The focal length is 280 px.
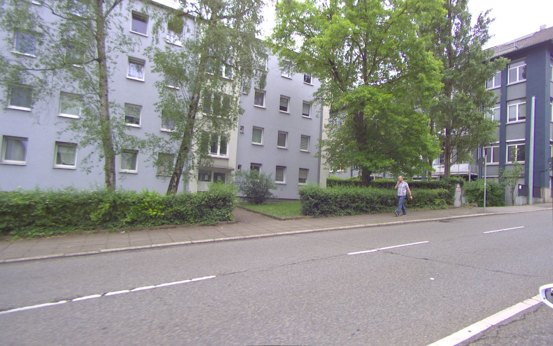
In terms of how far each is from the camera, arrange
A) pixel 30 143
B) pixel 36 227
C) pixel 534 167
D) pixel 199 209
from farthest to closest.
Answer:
pixel 534 167 > pixel 30 143 > pixel 199 209 > pixel 36 227

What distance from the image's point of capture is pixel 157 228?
30.1ft

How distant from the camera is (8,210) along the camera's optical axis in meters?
7.42

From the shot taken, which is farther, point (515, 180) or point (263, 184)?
point (515, 180)

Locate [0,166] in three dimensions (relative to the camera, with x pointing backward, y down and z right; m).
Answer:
(-14.25, -0.42, -13.99)

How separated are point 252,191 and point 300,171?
23.3 ft

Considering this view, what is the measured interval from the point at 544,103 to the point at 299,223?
29.1 m

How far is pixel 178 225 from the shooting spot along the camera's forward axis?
31.5 ft

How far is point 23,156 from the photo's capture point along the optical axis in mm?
14789

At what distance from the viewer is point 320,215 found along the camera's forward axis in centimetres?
1260

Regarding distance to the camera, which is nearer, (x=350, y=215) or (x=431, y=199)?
(x=350, y=215)

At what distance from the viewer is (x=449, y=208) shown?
16432 mm

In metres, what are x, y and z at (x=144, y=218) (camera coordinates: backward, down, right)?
(-9.14, 1.36, -4.31)

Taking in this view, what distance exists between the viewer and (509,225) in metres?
10.1

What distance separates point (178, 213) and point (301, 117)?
16.0 meters

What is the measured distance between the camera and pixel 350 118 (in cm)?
1671

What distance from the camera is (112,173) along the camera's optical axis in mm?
10744

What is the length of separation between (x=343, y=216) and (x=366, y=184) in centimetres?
587

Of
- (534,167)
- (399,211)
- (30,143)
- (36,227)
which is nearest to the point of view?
(36,227)

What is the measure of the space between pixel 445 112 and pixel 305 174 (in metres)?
11.0

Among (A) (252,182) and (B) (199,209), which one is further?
(A) (252,182)

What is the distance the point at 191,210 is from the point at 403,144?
10810mm

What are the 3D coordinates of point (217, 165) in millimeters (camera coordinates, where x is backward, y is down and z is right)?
(-19921, -668, -4317)
